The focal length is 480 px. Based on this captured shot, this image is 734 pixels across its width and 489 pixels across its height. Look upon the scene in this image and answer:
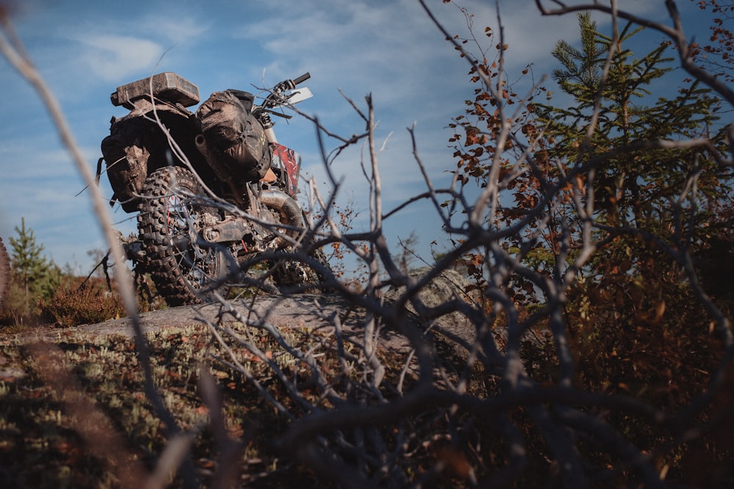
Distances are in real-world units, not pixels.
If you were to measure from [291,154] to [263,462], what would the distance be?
8655 mm

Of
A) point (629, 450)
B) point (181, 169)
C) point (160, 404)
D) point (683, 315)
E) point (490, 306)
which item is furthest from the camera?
point (181, 169)

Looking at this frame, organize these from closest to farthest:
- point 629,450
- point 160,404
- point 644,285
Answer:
1. point 160,404
2. point 629,450
3. point 644,285

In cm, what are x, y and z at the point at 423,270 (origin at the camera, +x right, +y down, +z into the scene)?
(83, 39, 706)

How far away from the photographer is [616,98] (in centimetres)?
509

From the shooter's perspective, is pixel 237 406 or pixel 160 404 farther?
pixel 237 406

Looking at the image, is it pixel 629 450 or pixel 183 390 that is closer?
pixel 629 450

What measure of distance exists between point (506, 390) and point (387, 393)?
177cm

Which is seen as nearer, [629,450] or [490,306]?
[629,450]

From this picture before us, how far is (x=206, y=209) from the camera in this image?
22.7 ft

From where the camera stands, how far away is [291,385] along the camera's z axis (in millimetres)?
2305

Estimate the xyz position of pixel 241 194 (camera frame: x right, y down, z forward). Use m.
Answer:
(-1.99, -0.80, 7.55)

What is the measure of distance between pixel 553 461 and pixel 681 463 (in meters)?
1.19

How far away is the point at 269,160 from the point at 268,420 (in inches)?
206

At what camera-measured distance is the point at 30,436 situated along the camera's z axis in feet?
7.32

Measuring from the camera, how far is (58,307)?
21.0 feet

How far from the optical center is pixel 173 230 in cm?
625

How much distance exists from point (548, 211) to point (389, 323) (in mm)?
1703

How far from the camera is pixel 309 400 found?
2967 mm

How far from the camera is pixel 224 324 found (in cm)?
385

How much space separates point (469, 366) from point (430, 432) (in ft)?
2.81

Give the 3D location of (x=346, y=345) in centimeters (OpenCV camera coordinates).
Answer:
(-17, 85, 401)

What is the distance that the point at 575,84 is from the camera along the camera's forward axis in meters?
5.14
